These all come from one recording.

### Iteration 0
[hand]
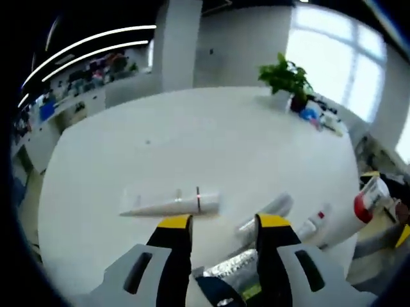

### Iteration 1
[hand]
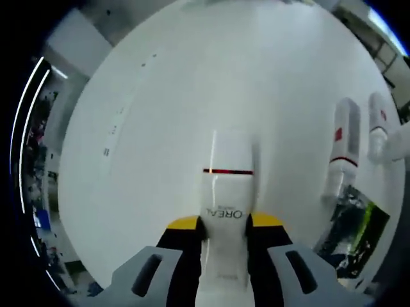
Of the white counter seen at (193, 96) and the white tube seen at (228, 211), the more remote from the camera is the white counter.
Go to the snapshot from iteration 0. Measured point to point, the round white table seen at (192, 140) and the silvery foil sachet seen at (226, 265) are 31.5 cm apart.

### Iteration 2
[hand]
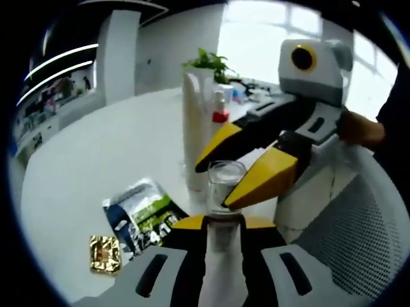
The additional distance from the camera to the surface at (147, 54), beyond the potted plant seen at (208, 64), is 121.4 cm.
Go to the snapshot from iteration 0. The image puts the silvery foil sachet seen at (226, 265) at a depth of 14.8 cm.
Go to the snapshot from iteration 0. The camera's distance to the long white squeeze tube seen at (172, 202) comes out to 22.4 cm.
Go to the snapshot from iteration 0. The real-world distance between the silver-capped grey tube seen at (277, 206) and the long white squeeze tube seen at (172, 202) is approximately 18.4 cm.
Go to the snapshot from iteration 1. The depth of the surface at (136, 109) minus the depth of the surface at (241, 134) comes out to 7.5 cm.
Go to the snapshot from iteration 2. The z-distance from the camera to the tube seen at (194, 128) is 13.1 cm.
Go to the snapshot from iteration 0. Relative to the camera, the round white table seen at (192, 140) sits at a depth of 37.7 cm.
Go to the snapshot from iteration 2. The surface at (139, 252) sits 12.3 cm from the camera.
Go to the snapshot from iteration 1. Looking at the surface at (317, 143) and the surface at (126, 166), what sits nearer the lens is the surface at (317, 143).
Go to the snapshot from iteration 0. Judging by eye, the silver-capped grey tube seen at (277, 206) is 20.6 cm from the camera.
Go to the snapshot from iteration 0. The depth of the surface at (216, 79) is 251.1 cm.
